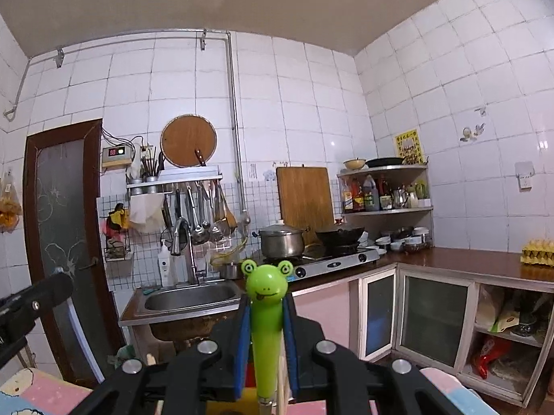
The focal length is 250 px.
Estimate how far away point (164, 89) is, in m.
1.40
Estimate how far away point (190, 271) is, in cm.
147.4
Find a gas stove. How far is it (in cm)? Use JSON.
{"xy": [334, 260], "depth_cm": 130.3}
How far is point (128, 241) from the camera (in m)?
1.36
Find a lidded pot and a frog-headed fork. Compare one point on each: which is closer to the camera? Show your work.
Lidded pot: pixel (280, 242), depth ≈ 130.2 cm
Frog-headed fork: pixel (265, 333), depth ≈ 11.4 cm
Compare the depths: 11.4 < 130.2
Closer to the camera: frog-headed fork
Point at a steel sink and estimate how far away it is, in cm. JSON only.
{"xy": [193, 297], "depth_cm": 116.0}
